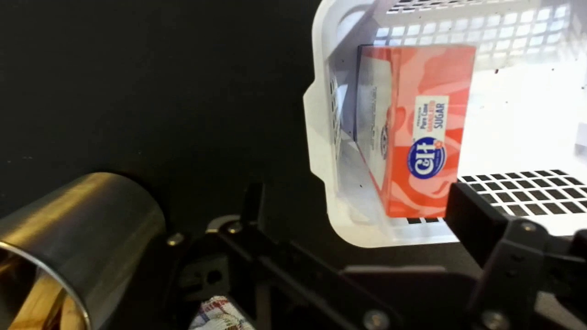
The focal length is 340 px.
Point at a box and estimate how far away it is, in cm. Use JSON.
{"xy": [414, 78], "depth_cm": 16.9}
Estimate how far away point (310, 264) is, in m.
0.09
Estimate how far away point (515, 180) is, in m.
0.33
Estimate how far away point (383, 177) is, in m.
0.21
